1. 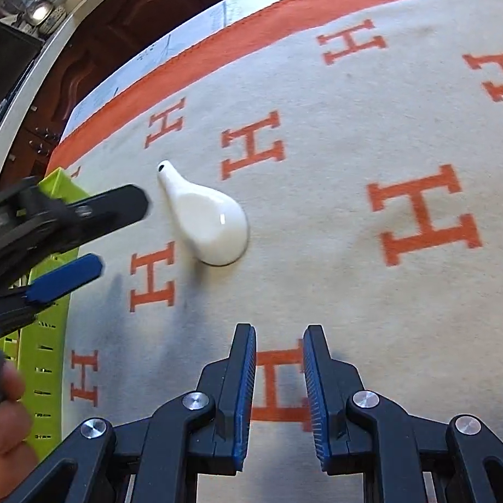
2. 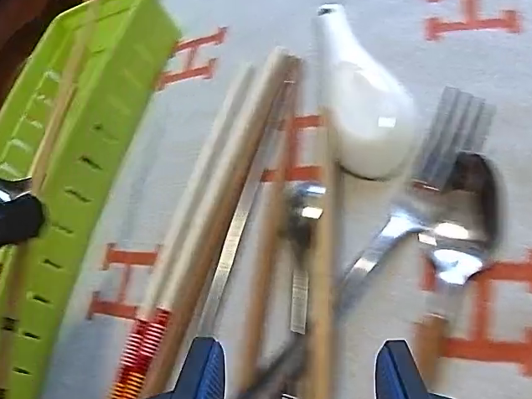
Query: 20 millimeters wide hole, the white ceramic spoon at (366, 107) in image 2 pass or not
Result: No
